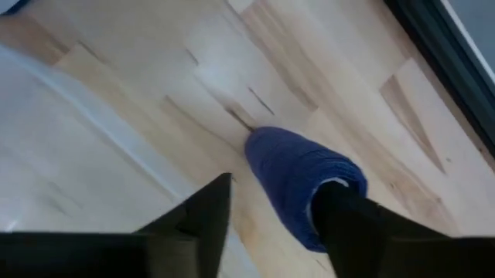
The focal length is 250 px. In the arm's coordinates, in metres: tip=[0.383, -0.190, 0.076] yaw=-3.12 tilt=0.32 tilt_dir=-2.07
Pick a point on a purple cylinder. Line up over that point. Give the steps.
Purple cylinder: at (298, 181)
Spot straight below the gripper: (272, 182)
Gap right in the picture ≈ 0.005 m
Gap up in the picture ≈ 0.005 m
Picture right, in the arm's axes = (cos(yaw), sin(yaw)) = (cos(-3.12), sin(-3.12)) = (-1.000, -0.022)
Picture up, in the arm's axes = (-sin(yaw), cos(yaw)) = (0.022, -1.000)
Move = gap right × picture right + gap up × picture up = 0.005 × (-1.000, -0.022) + 0.005 × (0.022, -1.000) = (-0.005, -0.005) m
Target = tip + move = (0.383, -0.190) + (-0.005, -0.005) = (0.378, -0.195) m
Distance to move = √((-0.005)² + (-0.005)²) = 0.007 m
Lined up before moving (within 0.02 m)? 0.007 < 0.02, so yes
